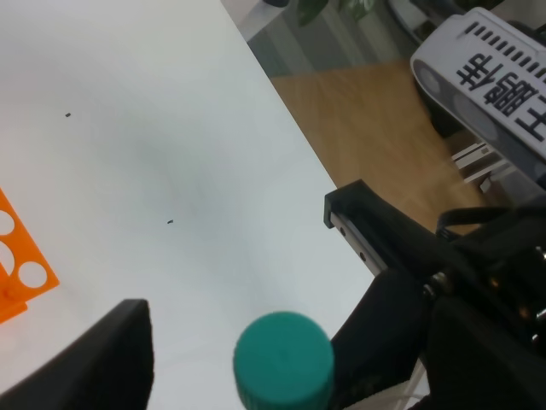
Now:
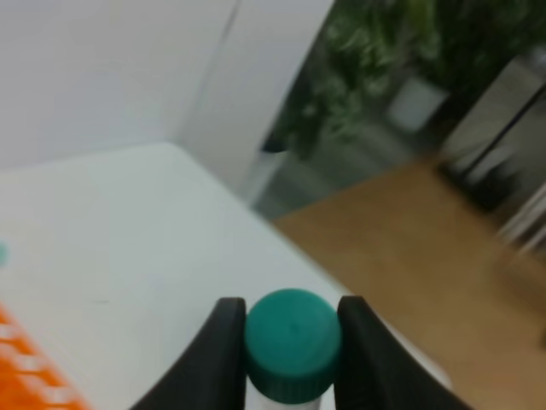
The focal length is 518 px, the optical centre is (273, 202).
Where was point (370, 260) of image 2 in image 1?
[330, 151]
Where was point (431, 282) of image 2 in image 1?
[379, 188]
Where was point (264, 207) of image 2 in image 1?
hidden
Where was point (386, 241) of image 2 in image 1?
[350, 137]
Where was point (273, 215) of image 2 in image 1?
hidden
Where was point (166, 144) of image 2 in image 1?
out of view
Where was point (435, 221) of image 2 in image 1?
[399, 131]
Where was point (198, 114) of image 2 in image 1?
out of view
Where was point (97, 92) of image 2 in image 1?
out of view
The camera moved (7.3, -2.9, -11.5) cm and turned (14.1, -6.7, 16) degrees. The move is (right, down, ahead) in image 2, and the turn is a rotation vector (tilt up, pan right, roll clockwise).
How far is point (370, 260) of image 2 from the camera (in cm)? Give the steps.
Match in image 1: (330, 151)
Lens distortion: small
Without the rotation = (330, 151) rotated by (-14.1, 6.7, -16) degrees = (393, 255)
Parallax in x = 393 - 370 = 23 px
Pixels from centre = 393 - 273 = 120 px
Depth = (focal length * move right - pixels from centre * move ahead) / parallax = (518 * 7.3 - 120 * (-11.5)) / 23 = (3781.4 - (-1380)) / 23 = 5161.4 / 23 = 224.4 cm
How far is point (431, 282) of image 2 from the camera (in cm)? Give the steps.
Match in image 1: (379, 188)
Lens distortion: small
Without the rotation = (379, 188) rotated by (-14.1, 6.7, -16) degrees = (456, 278)
Parallax in x = 456 - 431 = 25 px
Pixels from centre = 456 - 273 = 183 px
Depth = (focal length * move right - pixels from centre * move ahead) / parallax = (518 * 7.3 - 183 * (-11.5)) / 25 = (3781.4 - (-2104.5)) / 25 = 5885.9 / 25 = 235.4 cm
